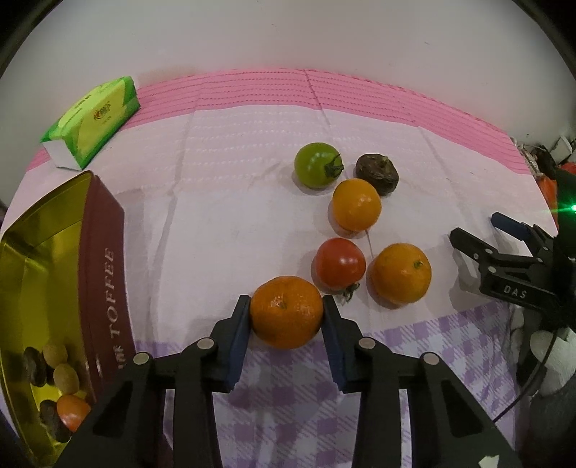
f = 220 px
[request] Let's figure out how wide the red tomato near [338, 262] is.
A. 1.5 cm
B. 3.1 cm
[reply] B
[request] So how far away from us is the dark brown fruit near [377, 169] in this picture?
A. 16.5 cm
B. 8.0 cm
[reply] A
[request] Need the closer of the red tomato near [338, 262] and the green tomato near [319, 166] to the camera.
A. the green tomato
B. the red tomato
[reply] B
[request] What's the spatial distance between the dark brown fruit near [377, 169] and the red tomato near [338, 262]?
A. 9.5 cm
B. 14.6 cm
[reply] A
